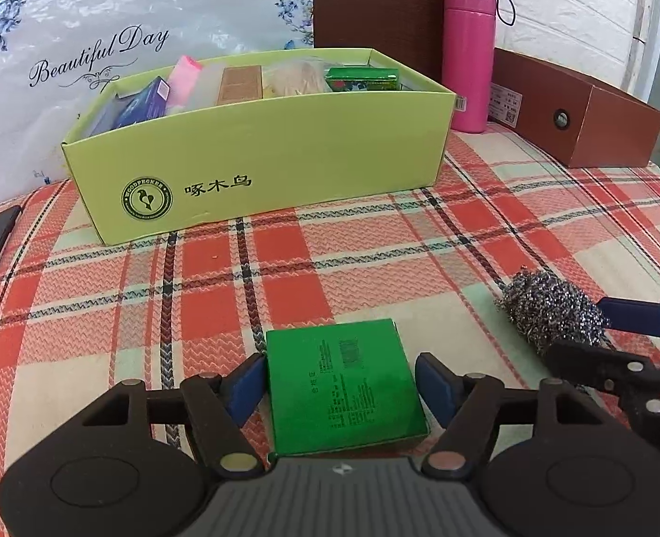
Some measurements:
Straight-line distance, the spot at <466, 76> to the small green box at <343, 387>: 14.9 in.
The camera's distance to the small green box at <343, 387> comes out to 5.1 in.
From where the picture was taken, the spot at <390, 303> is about 7.7 in away.
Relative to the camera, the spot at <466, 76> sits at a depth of 13.6 in.
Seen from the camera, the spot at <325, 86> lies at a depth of 10.1 in.
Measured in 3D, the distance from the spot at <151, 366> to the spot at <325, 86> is 9.2 in.
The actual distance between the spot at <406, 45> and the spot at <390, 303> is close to 13.2 in.
